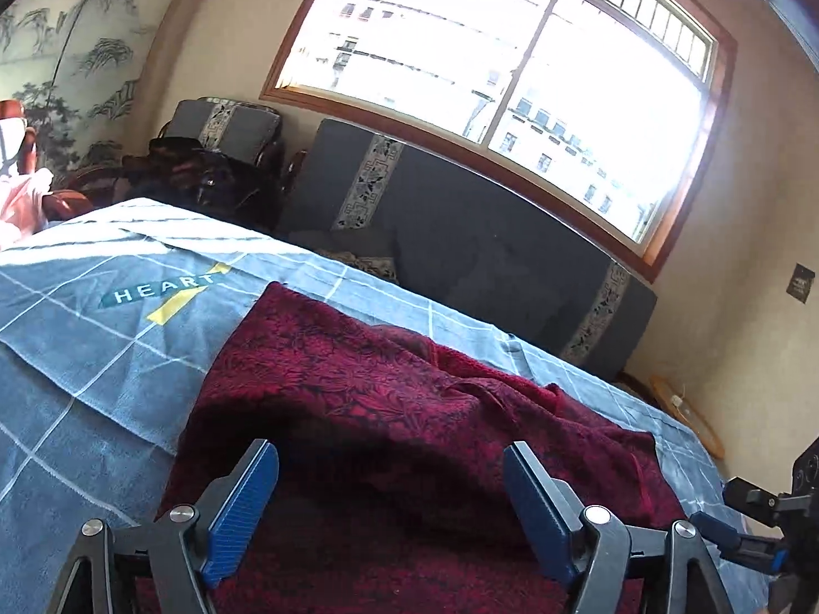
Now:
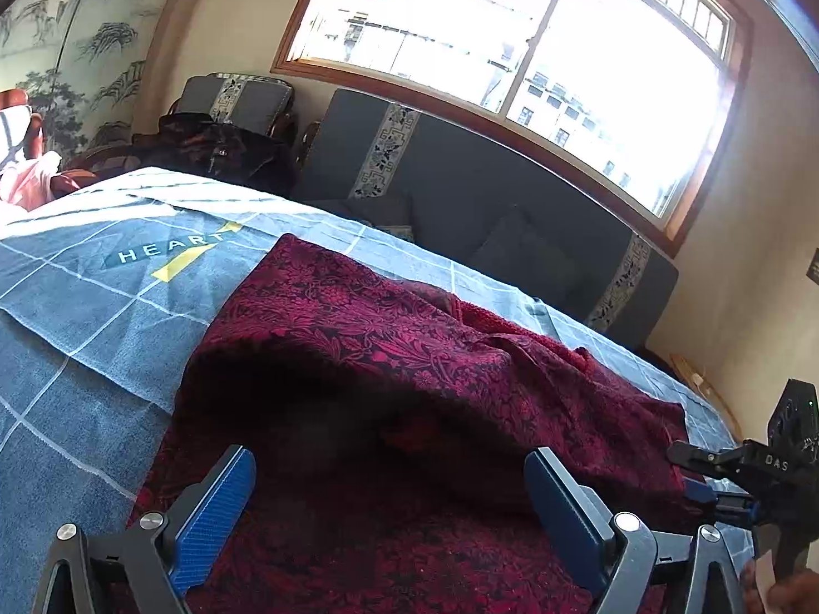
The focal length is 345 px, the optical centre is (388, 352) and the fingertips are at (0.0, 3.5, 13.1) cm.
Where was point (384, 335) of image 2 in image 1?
[363, 389]
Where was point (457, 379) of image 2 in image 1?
[427, 428]
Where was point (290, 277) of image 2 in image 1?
[278, 328]
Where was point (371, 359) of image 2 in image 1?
[351, 413]
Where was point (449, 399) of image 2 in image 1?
[419, 447]
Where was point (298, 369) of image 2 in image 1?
[287, 421]
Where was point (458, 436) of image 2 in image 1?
[428, 478]
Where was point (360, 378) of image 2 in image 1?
[341, 430]
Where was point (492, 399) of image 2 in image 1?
[458, 445]
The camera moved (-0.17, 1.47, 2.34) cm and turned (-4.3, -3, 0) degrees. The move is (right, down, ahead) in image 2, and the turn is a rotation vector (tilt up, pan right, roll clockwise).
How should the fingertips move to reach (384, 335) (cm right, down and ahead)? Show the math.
In image 1: (363, 389)
Lens distortion: small
With the camera's turn undone = (363, 389) rotated by (4.3, 3, 0) degrees = (381, 363)
Shift in y = 363 - 335 = 28 px
Pixels from centre = 363 - 352 = 11 px
Depth = (focal length * move down - pixels from centre * move ahead) / shift = (345 * 1.47 - 11 * 2.34) / 28 = (507.15 - 25.74) / 28 = 481.41 / 28 = 17.2 cm
Right of the camera = (x - centre x) * depth / focal length = (384 - 388) * 17.2 / 345 = -0.2 cm
Down from the camera = (y - centre y) * depth / focal length = (335 - 352) * 17.2 / 345 = -0.8 cm
Offset = (right, down, depth) - fingertips = (-0.2, -0.8, 17.2) - (0.0, 3.5, 13.1) = (-0.2, -4.3, 4.1) cm
Between the fingers? no
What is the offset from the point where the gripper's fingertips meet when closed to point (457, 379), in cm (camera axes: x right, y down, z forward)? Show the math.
In image 1: (427, 428)
Lens distortion: small
With the camera's turn undone = (427, 428) rotated by (4.3, 3, 0) degrees = (445, 402)
Shift in y = 402 - 379 = 23 px
Pixels from centre = 402 - 352 = 50 px
Depth = (focal length * move down - pixels from centre * move ahead) / shift = (345 * 1.47 - 50 * 2.34) / 23 = (507.15 - 117) / 23 = 390.15 / 23 = 17.0 cm
Right of the camera = (x - centre x) * depth / focal length = (457 - 388) * 17.0 / 345 = 3.4 cm
Down from the camera = (y - centre y) * depth / focal length = (379 - 352) * 17.0 / 345 = 1.3 cm
Offset = (right, down, depth) - fingertips = (3.4, 1.3, 17.0) - (0.0, 3.5, 13.1) = (3.4, -2.2, 3.9) cm
Between the fingers? no
